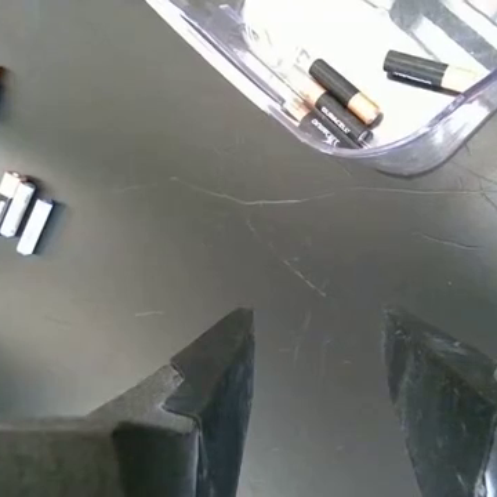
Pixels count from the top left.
side offset from the gripper to the silvery-white battery at (21, 200) - 18.9 centimeters left
gripper advance needed to reach the silvery-white battery at (21, 200) - 21.6 centimeters
left/right shift for the dark copper-tipped battery at (327, 76) - 1.9 centimeters right
